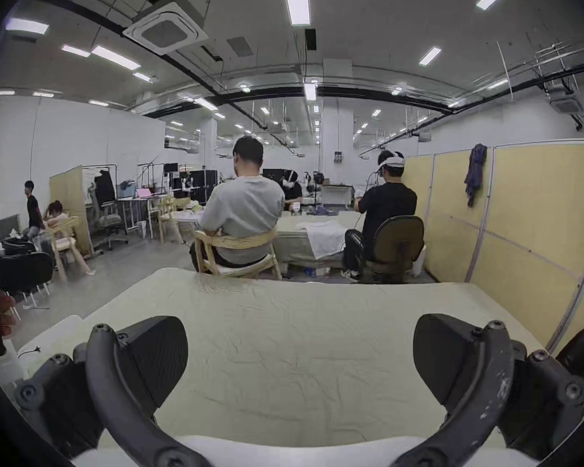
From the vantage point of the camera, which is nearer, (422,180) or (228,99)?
(422,180)

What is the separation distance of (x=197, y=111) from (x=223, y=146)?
198.9cm

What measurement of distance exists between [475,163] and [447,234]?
30.26 inches

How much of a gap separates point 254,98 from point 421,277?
6437mm

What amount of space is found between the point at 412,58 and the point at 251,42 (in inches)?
204.11

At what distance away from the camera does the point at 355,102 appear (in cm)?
552.1

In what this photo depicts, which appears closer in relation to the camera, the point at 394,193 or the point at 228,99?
the point at 394,193

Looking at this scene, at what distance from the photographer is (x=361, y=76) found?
17.915ft

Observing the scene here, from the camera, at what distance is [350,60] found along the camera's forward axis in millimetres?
4934

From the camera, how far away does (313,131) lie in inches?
294.38

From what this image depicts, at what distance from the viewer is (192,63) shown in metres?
4.667

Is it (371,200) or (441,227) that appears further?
(441,227)

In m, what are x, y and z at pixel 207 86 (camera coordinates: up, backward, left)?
(3.959, -4.270, 2.391)

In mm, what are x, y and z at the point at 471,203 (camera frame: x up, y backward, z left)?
(226, -1236, -1505)

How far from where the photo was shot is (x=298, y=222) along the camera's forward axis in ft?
7.680

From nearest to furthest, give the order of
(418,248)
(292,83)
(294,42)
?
(418,248), (294,42), (292,83)

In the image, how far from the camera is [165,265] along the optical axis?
2.207 m

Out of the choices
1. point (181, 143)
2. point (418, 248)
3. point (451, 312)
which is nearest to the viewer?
point (451, 312)

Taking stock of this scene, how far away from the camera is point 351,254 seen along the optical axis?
6.106 ft

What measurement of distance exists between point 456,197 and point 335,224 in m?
1.321

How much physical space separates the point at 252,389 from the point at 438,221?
2.223 metres

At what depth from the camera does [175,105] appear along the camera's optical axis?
18.486 ft

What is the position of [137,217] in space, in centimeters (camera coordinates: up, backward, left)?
(28.2, -358.9, 339.4)
